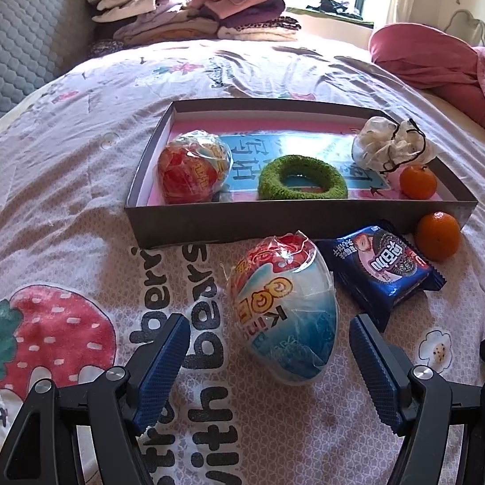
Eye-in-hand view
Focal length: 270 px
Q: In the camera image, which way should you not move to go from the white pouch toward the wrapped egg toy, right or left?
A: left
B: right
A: B: right
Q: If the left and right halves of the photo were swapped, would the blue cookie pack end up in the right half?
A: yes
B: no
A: B: no
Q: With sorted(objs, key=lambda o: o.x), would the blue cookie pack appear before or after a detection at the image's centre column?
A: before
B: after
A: B: after
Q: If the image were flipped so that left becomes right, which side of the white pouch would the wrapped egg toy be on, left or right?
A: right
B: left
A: A: right
